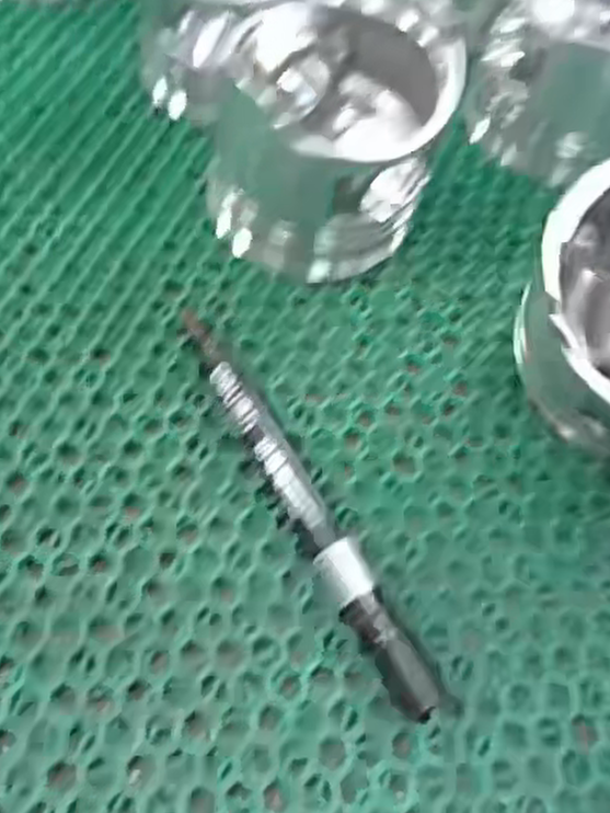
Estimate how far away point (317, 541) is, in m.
0.292
